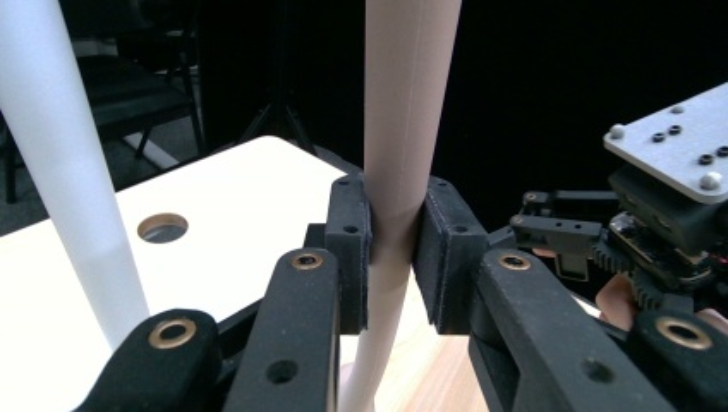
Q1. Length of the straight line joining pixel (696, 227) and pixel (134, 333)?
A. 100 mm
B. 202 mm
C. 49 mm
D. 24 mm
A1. B

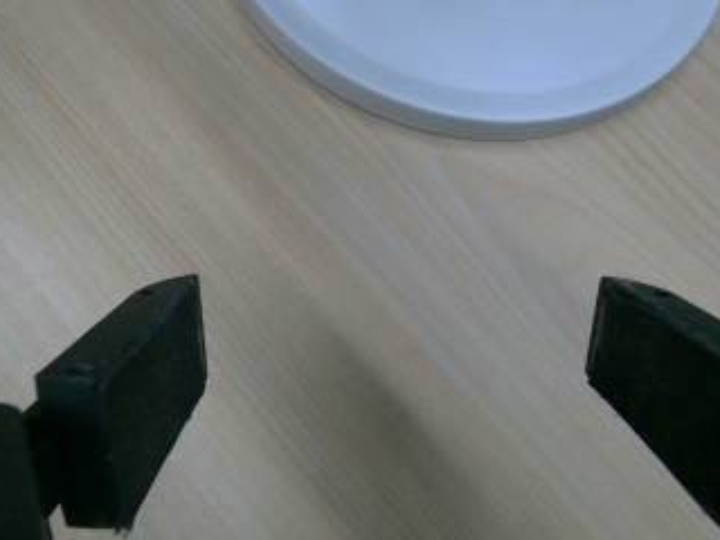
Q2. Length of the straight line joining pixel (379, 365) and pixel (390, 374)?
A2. 5 mm

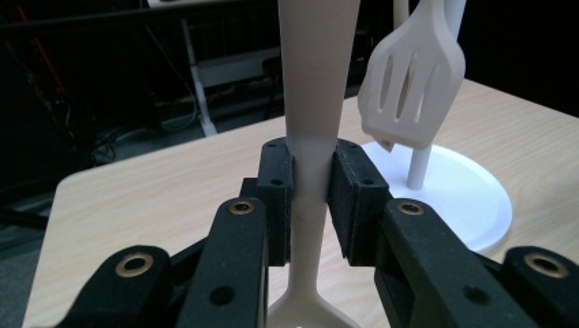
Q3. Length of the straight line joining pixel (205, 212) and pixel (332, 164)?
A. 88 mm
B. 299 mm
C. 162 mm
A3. B

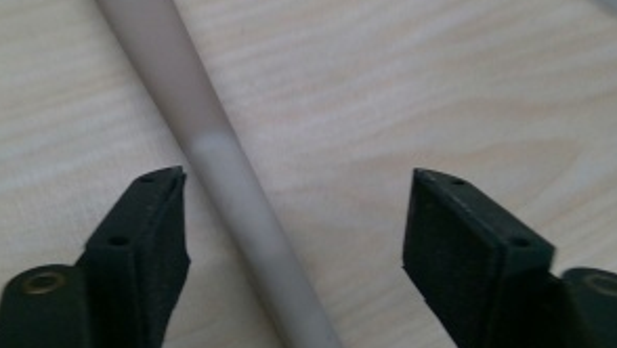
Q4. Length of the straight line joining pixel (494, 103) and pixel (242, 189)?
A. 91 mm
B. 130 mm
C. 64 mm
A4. A

